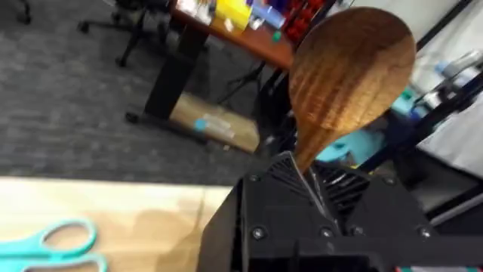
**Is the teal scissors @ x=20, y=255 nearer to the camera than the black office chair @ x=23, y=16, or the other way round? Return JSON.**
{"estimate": "teal scissors"}

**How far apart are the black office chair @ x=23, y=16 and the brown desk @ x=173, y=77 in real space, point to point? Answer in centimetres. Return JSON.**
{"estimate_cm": 120.7}

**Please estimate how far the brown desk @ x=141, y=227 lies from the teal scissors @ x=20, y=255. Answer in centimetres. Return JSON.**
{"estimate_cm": 11.4}

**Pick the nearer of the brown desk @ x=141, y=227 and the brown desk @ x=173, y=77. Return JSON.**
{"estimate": "brown desk @ x=141, y=227"}

